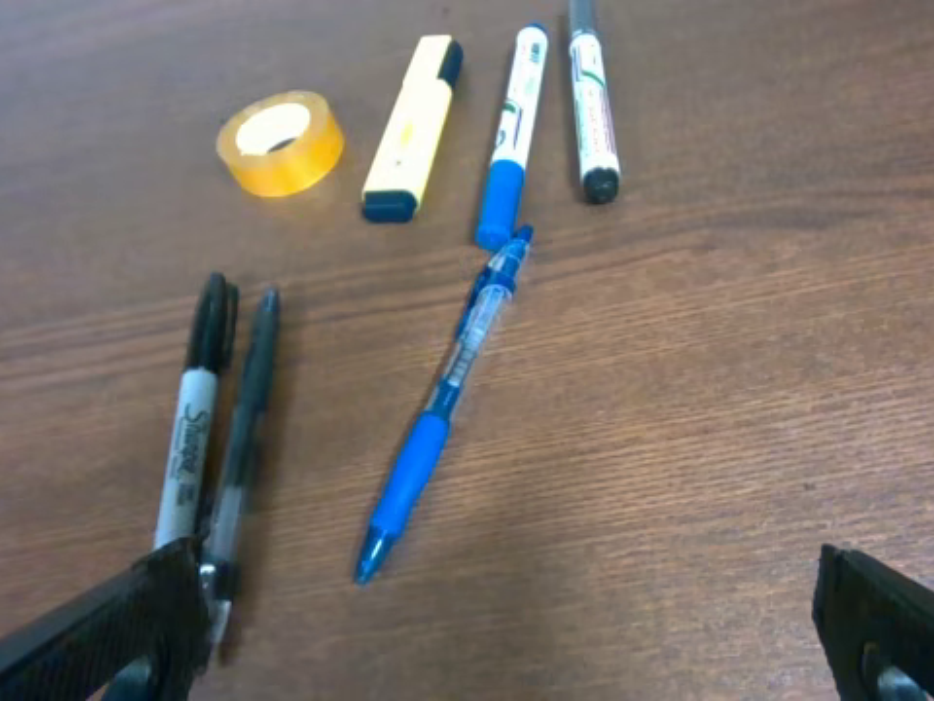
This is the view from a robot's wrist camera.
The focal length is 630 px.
Prompt: Approach-axis distance from fingertips to the pen at pixel (493, 289), please. Answer in inches. Format: JSON
Response: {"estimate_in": 6.0}

Prompt: Tell me the sideways offset of the pen at pixel (493, 289) relative to the end effector. Answer in inches. Format: JSON Count left as positive.
Response: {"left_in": 0.4}

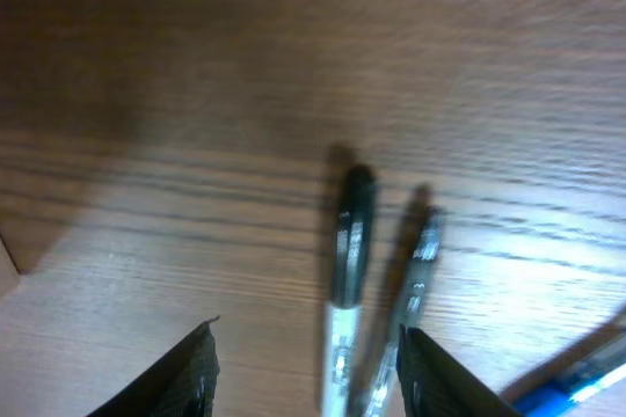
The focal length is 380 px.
Prompt: Approach-axis distance from fingertips to the pen at pixel (355, 214), please. Answer in inches. Format: JSON
Response: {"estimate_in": 1.5}

Prompt: Tell me the sideways offset of the pen at pixel (355, 214) relative to the end effector. Answer in inches. Format: JSON Positive means left.
Response: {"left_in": -0.6}

